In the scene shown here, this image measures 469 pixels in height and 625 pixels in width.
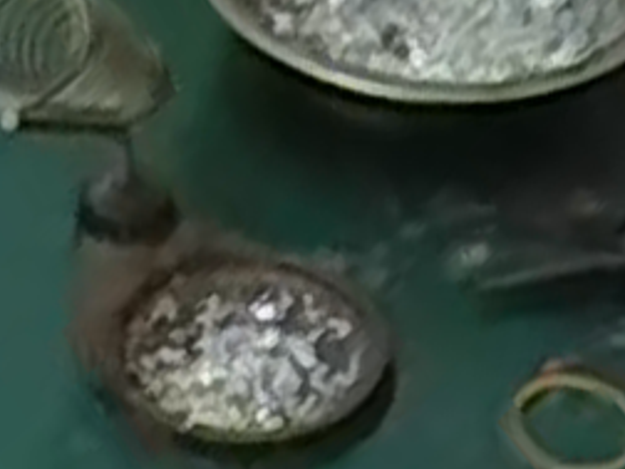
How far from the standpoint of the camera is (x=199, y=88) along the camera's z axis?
554 millimetres

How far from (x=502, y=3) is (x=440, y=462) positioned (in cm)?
17.1

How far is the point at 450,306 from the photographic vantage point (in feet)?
1.58

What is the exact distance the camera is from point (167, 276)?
0.47 metres

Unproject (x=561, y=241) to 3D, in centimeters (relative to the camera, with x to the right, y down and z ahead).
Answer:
(6.2, 0.2, 49.1)

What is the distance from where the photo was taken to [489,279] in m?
0.49

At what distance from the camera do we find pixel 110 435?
441mm

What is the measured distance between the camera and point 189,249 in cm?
47.5

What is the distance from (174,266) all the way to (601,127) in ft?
0.44

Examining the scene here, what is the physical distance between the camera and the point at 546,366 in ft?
1.53

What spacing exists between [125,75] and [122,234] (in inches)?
1.71

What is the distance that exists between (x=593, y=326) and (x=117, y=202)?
0.12 m

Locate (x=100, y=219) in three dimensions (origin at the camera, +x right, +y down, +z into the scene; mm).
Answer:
(-51, -4, 475)

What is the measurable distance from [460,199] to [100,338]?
11.0 cm

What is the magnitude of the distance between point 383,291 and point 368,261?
0.045 feet

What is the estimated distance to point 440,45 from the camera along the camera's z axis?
52.9 cm

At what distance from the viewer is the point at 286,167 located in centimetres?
53.1

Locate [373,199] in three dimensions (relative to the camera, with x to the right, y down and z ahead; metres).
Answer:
(0.016, -0.009, 0.520)
